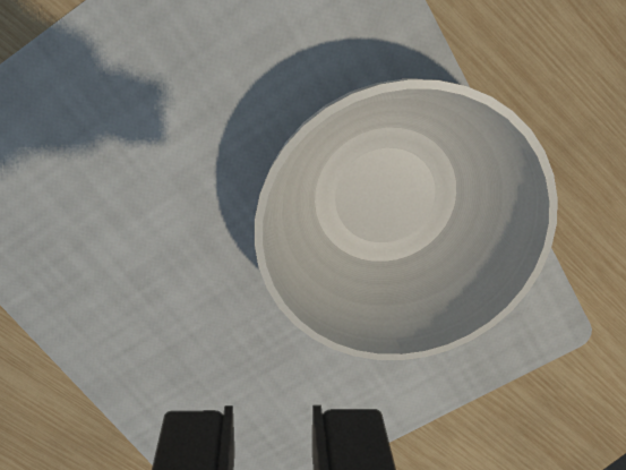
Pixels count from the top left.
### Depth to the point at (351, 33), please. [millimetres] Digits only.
260

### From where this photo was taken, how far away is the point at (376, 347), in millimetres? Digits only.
270

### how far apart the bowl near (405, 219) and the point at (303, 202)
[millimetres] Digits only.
47

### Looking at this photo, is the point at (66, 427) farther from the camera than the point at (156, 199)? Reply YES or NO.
YES

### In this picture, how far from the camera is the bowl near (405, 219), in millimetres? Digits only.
289

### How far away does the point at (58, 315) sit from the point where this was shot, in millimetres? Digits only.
298

